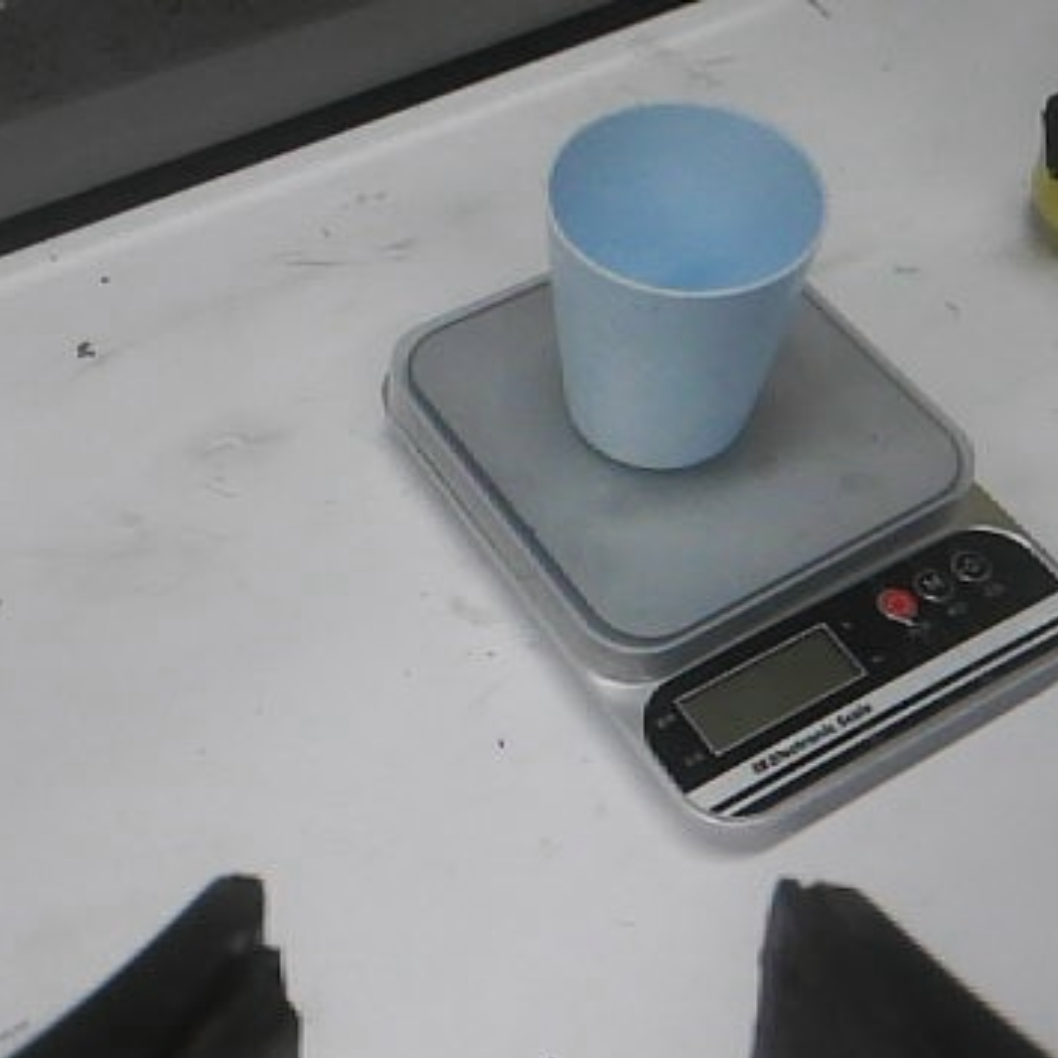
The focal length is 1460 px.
For the scale at pixel <794, 612> to be centred across the width of the image, it must move to the left.
The way the cup must go, vertically in the frame, to land at the scale at pixel <794, 612> is down.
